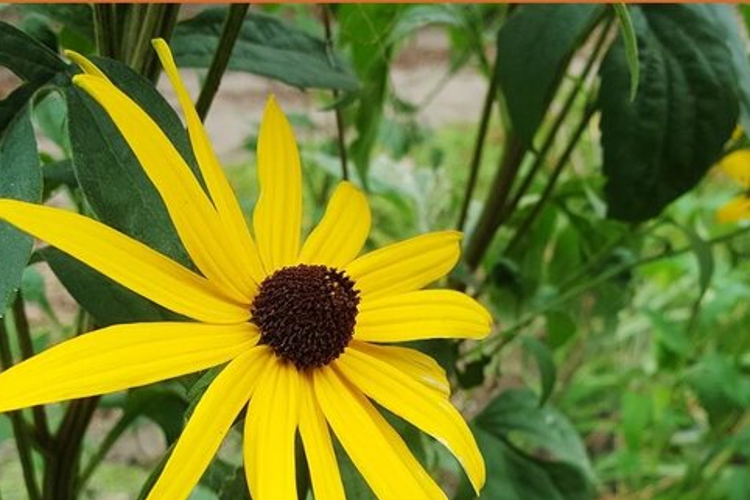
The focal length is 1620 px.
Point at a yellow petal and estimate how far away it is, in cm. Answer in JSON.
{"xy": [109, 363], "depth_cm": 22.6}
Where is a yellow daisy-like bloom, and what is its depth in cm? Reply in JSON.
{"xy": [265, 349], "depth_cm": 24.8}
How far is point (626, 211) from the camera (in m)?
0.32
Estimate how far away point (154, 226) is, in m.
0.24
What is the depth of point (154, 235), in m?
0.24
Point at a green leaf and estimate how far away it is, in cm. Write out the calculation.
Location: (119, 195)
Endpoints: (115, 323), (119, 64)
Span in pixels = √((119 − 115)² + (323 − 64)²) = 259 px
Real span ≈ 3.8 cm
Distance = focal length × real span / span in pixels = 1620 × 3.8 / 259 = 23.8 cm
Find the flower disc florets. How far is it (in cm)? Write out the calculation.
Location: (307, 313)
Endpoints: (252, 316), (357, 310)
Span in pixels = √((357 − 252)² + (316 − 310)²) = 105 px
Real span ≈ 1.6 cm
Distance = focal length × real span / span in pixels = 1620 × 1.6 / 105 = 24.7 cm
